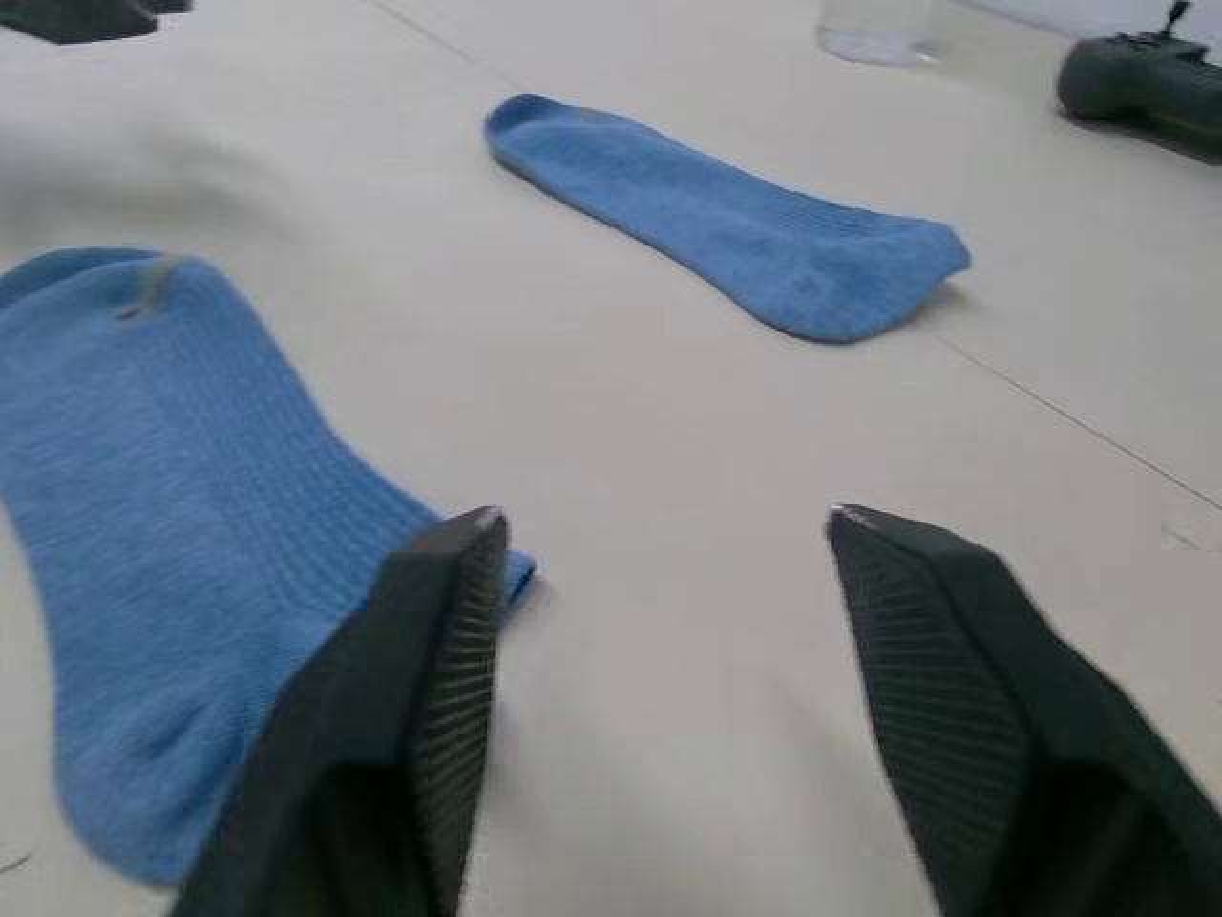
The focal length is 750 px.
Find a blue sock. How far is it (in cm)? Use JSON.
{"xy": [825, 272], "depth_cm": 27.6}
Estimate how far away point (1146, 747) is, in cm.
6.1
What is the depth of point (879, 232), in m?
0.294
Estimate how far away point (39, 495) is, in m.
0.189
